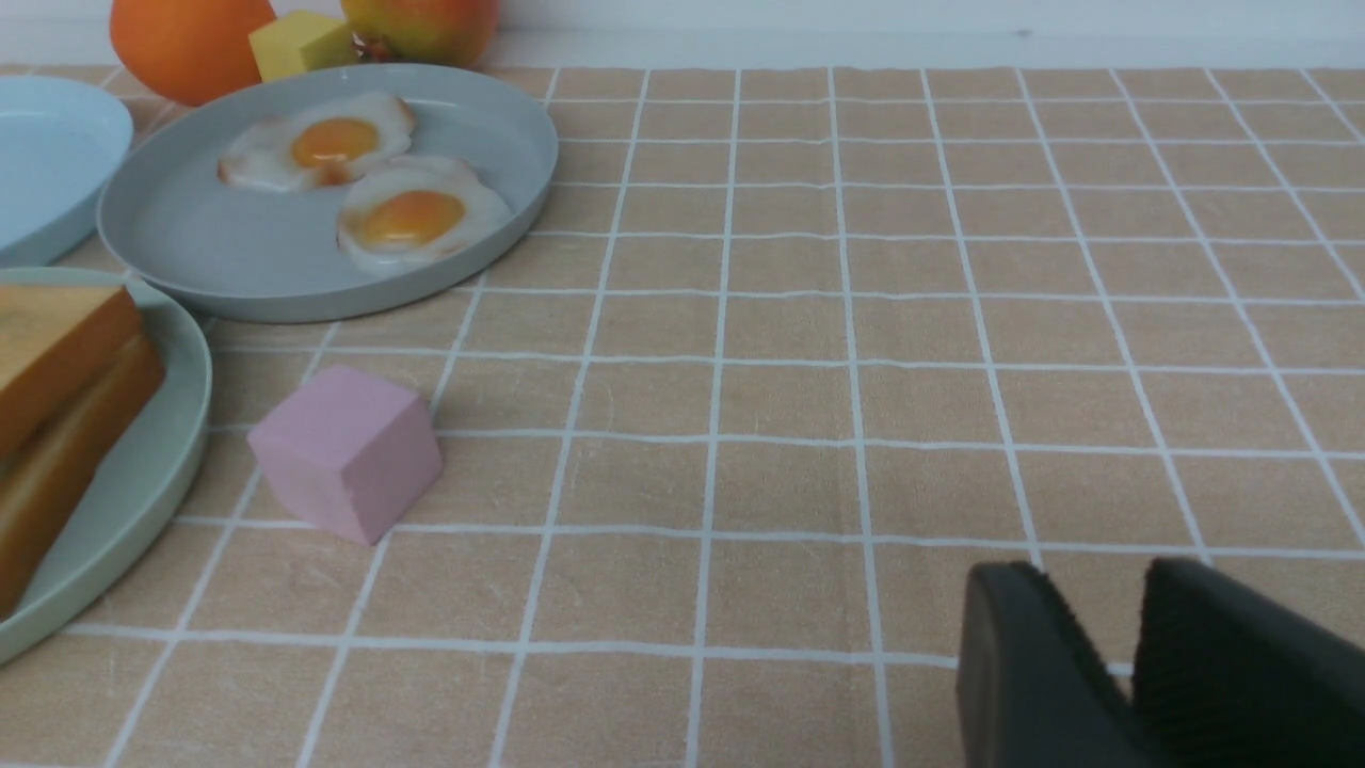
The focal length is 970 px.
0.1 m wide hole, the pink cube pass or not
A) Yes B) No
A) Yes
